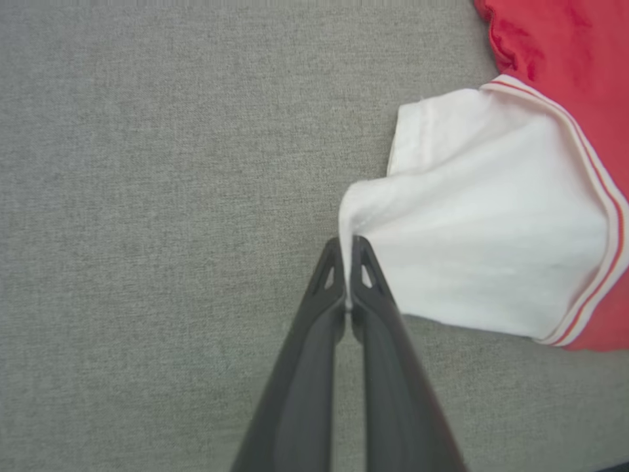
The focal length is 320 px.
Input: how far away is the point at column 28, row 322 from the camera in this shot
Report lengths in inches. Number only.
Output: 5.9
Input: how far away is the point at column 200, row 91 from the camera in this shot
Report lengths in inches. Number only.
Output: 6.5
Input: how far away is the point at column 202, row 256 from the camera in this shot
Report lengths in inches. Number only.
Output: 6.1
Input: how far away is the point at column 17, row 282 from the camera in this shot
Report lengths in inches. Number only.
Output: 6.0
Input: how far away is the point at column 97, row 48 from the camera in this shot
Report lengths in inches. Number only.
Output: 6.7
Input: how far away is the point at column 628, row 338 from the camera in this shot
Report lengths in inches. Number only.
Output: 6.0
